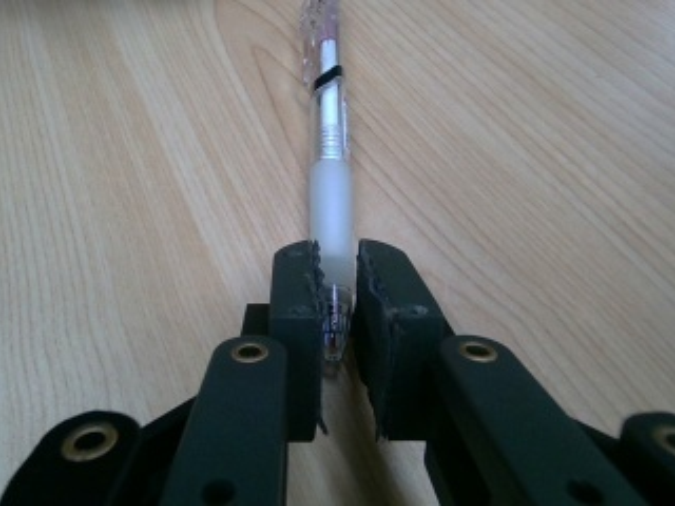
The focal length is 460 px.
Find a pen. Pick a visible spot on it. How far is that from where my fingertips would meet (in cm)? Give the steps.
Where the fingertips would meet: at (334, 279), depth ≈ 11.2 cm
Pen: at (319, 24), depth ≈ 17.2 cm
Ahead = object depth - fingertip depth = 17.2 - 11.2 = 6.0 cm
Right of the fingertips ≈ -0.1 cm
Down from the fingertips ≈ -9.2 cm
Straight-line distance = √(ahead² + right² + down²) = √(6.0² + (-0.1)² + (-9.2)²) = 11.0 cm
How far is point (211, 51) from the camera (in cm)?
17.0
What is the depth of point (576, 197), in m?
0.13
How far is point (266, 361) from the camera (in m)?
0.07
